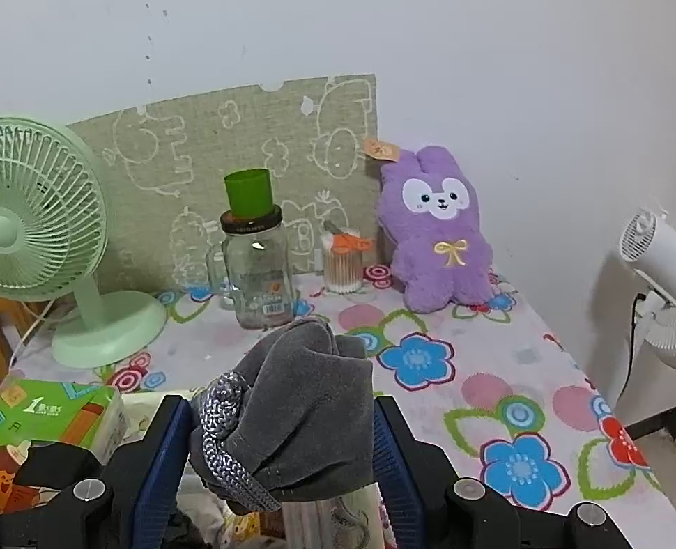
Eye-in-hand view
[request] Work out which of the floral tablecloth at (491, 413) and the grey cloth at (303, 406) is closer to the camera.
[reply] the grey cloth
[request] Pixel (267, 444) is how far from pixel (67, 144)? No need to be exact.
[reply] 37 cm
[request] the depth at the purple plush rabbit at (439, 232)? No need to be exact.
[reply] 52 cm
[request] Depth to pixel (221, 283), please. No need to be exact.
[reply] 64 cm
